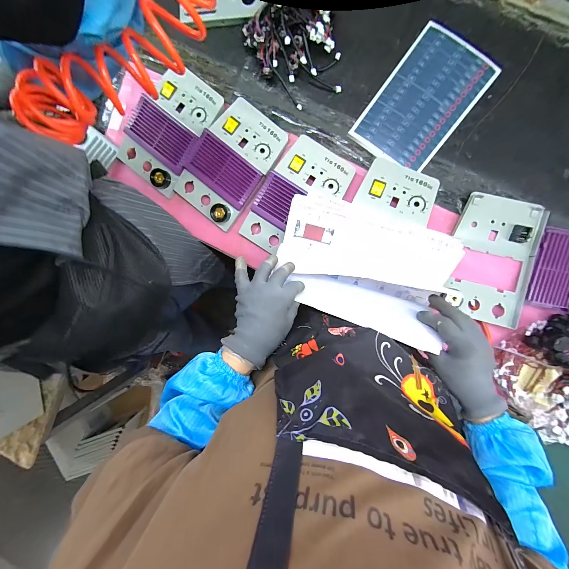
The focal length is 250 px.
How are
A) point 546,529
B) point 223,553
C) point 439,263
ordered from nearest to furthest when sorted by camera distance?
point 223,553 < point 546,529 < point 439,263

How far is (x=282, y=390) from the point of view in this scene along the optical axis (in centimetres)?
23.9

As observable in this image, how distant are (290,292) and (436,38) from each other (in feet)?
1.880

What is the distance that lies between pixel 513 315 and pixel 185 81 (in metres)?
0.808

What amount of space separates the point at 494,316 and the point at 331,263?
333mm

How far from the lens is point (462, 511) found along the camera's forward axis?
177 mm

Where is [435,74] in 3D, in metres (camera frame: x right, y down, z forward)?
(0.291, -0.405, 0.491)

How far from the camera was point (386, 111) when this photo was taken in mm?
506

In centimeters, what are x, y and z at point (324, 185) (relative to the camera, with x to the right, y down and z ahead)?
(8.1, -19.9, 51.0)

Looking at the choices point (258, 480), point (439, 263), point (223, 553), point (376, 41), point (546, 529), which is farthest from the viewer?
point (376, 41)

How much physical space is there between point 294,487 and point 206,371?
201 millimetres

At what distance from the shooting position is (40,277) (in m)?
0.327

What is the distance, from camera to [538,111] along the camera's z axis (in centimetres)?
47.6

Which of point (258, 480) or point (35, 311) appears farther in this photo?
point (35, 311)

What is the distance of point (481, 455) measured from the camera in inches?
12.68

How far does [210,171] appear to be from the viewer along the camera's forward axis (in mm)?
530

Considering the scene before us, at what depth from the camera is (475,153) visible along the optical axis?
49.5cm

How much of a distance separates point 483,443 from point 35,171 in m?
0.615

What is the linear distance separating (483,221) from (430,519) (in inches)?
20.63

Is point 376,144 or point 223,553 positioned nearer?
point 223,553

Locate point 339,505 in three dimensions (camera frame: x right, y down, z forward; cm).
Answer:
(3.4, 13.8, 15.9)

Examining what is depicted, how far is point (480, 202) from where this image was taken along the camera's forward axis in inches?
19.21
